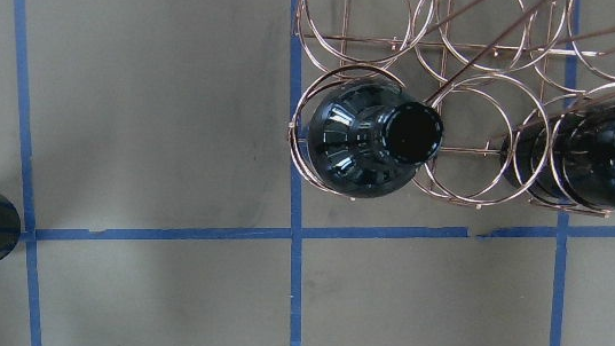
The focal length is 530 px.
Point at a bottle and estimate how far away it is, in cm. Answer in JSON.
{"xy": [372, 134], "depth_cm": 23.8}
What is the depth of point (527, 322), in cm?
49.1
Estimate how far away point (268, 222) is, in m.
0.486
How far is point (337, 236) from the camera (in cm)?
48.6
